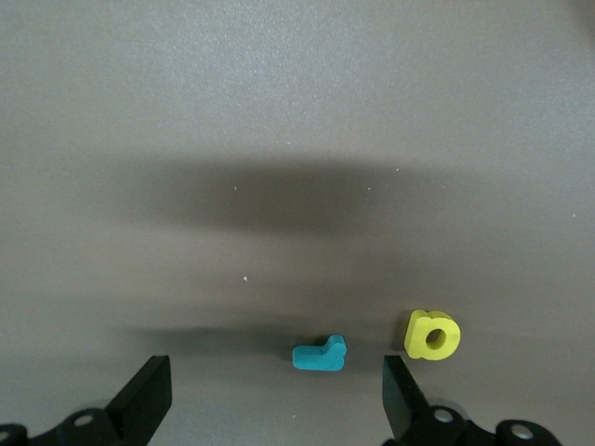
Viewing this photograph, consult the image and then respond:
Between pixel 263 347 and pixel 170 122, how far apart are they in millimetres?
114

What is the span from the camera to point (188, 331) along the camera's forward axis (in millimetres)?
174

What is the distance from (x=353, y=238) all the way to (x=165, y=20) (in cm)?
11.8

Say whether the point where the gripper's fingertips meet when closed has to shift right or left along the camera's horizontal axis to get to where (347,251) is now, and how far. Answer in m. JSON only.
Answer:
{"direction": "right", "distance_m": 0.032}

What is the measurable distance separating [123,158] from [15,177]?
4.6 centimetres

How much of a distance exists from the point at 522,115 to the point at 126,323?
20.4 cm

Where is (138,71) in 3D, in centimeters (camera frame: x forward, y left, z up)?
(14.1, 6.4, 6.2)

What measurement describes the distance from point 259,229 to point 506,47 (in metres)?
0.13

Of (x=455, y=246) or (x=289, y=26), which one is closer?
(x=289, y=26)

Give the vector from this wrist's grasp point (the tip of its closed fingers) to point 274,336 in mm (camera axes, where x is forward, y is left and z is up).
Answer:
(14, 2, 8)

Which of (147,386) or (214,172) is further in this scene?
(214,172)

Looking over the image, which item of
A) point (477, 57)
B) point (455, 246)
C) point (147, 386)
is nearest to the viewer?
point (147, 386)

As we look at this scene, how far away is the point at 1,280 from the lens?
0.16 meters

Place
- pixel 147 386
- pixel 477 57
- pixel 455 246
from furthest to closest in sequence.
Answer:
1. pixel 455 246
2. pixel 477 57
3. pixel 147 386

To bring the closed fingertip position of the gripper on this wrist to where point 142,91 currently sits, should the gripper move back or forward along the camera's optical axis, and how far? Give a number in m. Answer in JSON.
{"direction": "back", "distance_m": 0.021}

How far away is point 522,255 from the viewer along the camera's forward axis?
0.573ft

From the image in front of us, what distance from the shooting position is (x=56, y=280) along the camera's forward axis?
6.40 inches

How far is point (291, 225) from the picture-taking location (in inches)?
6.43

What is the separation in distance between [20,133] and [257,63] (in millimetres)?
100

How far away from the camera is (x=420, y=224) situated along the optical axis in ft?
0.55

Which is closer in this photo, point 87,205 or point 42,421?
point 87,205

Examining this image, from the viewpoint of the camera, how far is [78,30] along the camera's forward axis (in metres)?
0.14

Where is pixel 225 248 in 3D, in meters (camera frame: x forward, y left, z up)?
(0.164, 0.034, -0.010)

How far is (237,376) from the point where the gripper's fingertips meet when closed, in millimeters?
32

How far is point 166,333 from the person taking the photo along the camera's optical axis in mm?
174

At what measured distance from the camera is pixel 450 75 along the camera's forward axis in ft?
0.49

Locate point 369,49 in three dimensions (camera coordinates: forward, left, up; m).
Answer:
(0.144, -0.028, 0.071)
